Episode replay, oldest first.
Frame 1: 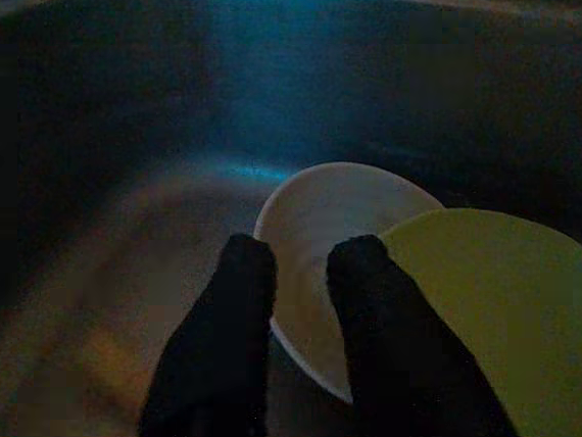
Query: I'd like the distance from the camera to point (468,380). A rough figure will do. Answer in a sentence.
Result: Point (468,380) is at a depth of 6 centimetres.
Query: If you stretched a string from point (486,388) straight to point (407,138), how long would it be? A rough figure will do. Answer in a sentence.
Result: The vector from point (486,388) to point (407,138) has a length of 27 centimetres.
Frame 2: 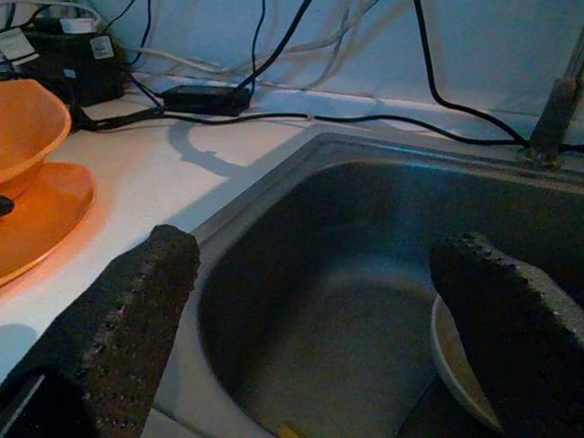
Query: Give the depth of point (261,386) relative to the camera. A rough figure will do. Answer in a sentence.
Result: The estimated depth of point (261,386) from the camera is 36 centimetres.
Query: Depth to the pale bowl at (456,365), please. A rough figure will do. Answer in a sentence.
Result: The pale bowl at (456,365) appears at a camera distance of 33 centimetres.
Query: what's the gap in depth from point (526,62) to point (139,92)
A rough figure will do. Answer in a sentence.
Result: The distance from the camera to point (139,92) exceeds that to point (526,62) by 25 centimetres.
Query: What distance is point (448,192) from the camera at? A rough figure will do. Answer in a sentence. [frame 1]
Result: Point (448,192) lies at roughly 33 centimetres from the camera.
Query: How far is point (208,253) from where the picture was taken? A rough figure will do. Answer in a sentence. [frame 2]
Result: The distance between the lens and point (208,253) is 28 centimetres.
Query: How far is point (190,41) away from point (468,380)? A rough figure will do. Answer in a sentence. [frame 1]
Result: Point (468,380) lies at a distance from point (190,41) of about 30 centimetres.
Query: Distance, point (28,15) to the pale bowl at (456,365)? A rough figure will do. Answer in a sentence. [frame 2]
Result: The direct distance between point (28,15) and the pale bowl at (456,365) works out to 84 centimetres.
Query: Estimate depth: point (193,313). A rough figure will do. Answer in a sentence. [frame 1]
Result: The image puts point (193,313) at a depth of 7 centimetres.
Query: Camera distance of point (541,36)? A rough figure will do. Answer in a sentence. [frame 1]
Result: The image puts point (541,36) at a depth of 25 centimetres.
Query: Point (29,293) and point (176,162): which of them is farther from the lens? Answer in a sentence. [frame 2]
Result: Between point (29,293) and point (176,162), the one lying at greater depth is point (176,162).
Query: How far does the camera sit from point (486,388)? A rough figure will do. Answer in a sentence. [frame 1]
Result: The depth of point (486,388) is 6 centimetres.
